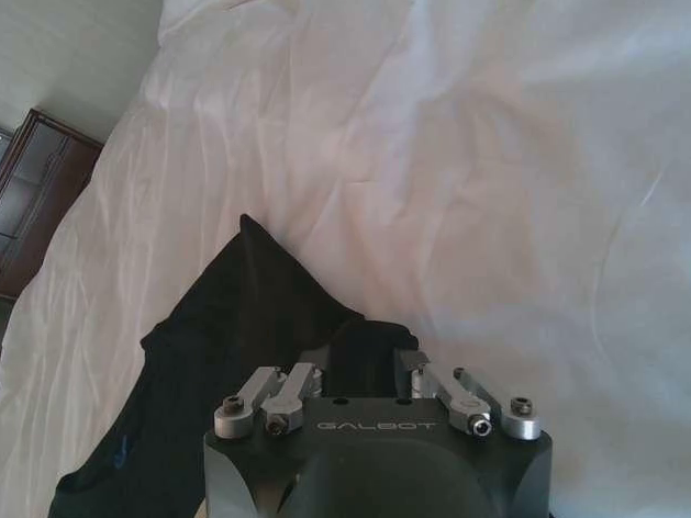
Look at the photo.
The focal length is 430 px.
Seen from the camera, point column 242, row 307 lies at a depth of 36.3 centimeters.
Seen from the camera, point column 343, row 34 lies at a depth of 39.0 centimeters.
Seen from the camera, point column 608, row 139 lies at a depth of 19.7 centimeters.
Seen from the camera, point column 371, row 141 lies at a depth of 31.4 centimeters.
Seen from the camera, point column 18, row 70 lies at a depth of 271.3 centimeters.
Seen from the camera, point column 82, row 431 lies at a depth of 50.6 centimeters.
